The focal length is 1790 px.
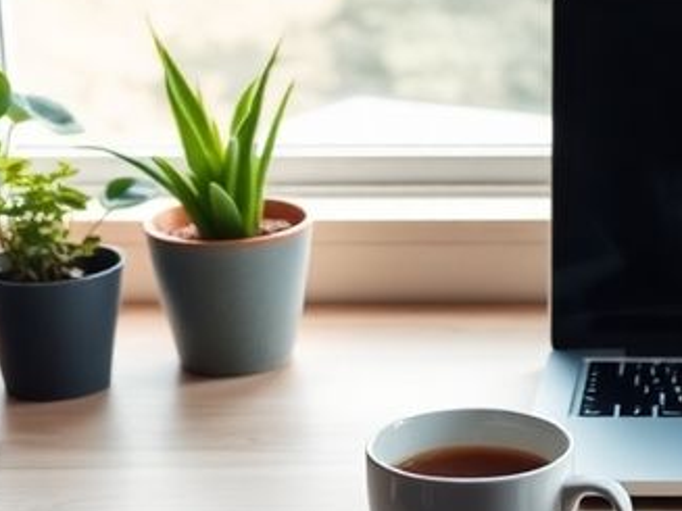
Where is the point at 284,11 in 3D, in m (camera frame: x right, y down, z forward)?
(-0.05, -0.23, 1.69)

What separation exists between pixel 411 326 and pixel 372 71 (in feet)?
0.95

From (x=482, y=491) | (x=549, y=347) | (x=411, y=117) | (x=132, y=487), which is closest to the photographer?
(x=482, y=491)

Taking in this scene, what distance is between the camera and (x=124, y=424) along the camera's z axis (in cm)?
132

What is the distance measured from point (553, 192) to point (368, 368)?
22 centimetres

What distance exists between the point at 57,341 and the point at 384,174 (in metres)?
0.45

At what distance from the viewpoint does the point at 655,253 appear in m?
1.32

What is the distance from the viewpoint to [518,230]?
5.14ft

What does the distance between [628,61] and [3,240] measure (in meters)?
0.49

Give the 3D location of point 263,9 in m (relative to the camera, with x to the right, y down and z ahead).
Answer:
(-0.07, -0.23, 1.69)

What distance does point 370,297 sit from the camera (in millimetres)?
1609

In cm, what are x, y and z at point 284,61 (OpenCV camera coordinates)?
(-5, -18, 171)

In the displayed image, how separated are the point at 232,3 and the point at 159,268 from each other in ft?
1.25

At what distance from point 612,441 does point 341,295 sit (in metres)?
0.48

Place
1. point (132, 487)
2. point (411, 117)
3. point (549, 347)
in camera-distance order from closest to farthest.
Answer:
1. point (132, 487)
2. point (549, 347)
3. point (411, 117)

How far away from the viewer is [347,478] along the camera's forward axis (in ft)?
3.93

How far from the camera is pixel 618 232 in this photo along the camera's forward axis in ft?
4.35

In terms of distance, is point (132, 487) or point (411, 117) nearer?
point (132, 487)

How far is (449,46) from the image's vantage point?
1.68 meters

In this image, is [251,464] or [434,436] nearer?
[434,436]

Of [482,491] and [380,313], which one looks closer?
[482,491]

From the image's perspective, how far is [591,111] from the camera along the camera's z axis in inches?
51.7

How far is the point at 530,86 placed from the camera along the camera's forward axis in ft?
5.51
